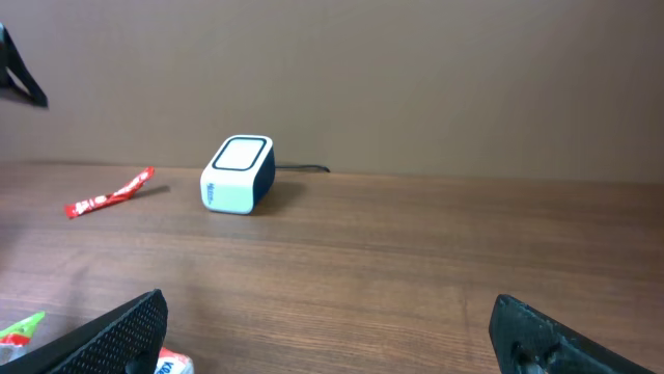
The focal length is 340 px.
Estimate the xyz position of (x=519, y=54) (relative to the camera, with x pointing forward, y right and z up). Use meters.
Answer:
(0.499, 0.284, 0.196)

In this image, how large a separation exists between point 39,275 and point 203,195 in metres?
0.215

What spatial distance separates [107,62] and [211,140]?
0.769 ft

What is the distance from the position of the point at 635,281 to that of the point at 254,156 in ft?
1.622

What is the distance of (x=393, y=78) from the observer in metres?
0.547

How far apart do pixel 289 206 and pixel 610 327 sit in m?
0.403

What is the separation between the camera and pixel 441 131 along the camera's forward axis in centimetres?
57.2

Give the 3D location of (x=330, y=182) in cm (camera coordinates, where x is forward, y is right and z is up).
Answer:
(60.1, 0.3, 0.6)

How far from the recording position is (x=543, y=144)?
1.811 ft

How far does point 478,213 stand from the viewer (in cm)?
48.5

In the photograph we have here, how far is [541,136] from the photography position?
0.547 meters

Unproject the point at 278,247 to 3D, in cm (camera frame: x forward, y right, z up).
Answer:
(43.3, -6.5, -8.0)

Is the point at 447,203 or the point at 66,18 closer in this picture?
the point at 447,203

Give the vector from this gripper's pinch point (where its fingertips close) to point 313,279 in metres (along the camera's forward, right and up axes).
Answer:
(0.280, -0.017, -0.070)

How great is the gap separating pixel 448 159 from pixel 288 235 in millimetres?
319

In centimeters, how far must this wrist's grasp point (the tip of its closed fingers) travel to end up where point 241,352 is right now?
24.1

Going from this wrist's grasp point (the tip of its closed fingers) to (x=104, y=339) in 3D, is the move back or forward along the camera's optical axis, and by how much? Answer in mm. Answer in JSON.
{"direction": "back", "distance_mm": 26}

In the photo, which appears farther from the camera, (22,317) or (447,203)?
(447,203)

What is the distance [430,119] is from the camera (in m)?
0.567

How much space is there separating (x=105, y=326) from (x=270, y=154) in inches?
18.78

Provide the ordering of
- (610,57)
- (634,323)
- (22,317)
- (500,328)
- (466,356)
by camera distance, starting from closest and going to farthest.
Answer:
(500,328)
(466,356)
(634,323)
(22,317)
(610,57)

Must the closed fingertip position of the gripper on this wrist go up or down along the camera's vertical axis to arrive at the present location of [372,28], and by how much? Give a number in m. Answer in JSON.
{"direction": "up", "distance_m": 0.277}

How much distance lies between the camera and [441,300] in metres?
0.339

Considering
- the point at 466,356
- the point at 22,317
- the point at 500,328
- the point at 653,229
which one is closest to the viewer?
the point at 500,328

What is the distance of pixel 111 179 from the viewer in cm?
66.2

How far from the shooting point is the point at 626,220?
453mm
